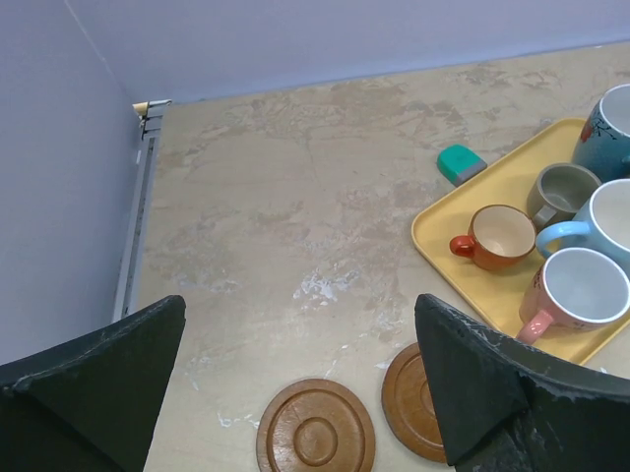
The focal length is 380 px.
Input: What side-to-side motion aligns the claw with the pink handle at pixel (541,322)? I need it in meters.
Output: 0.197 right
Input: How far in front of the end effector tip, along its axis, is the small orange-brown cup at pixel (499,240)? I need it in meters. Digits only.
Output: 0.181
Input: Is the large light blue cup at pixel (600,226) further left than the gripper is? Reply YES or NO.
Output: NO
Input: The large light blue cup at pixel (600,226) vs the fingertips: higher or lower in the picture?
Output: higher
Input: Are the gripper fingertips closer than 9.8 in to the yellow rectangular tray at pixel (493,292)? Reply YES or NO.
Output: NO
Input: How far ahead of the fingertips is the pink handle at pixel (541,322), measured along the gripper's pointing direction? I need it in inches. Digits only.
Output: 3.2
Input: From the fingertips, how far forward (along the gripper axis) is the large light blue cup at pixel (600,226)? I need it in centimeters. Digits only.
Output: 16.3
